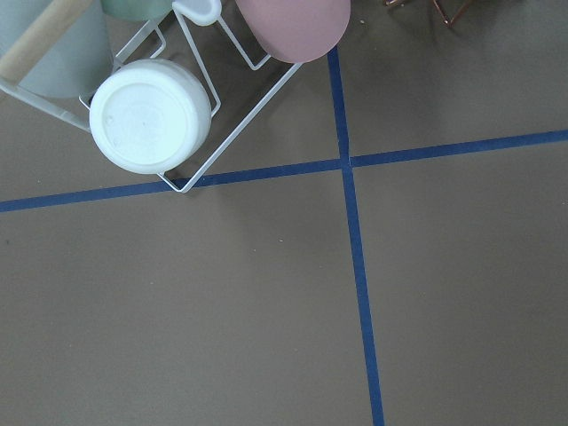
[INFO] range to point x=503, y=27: 37.0 cm
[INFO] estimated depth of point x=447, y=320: 37.0 cm
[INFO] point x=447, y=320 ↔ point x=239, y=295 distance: 19.0 cm
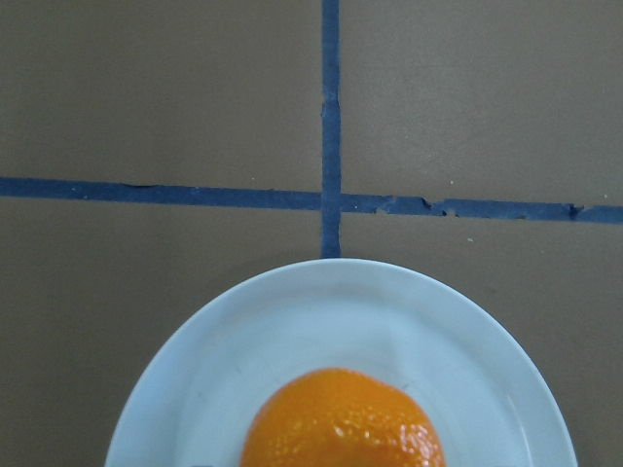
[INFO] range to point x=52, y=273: 21.1 cm
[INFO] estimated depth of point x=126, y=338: 20.6 cm
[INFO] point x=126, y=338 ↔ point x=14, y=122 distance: 12.7 cm
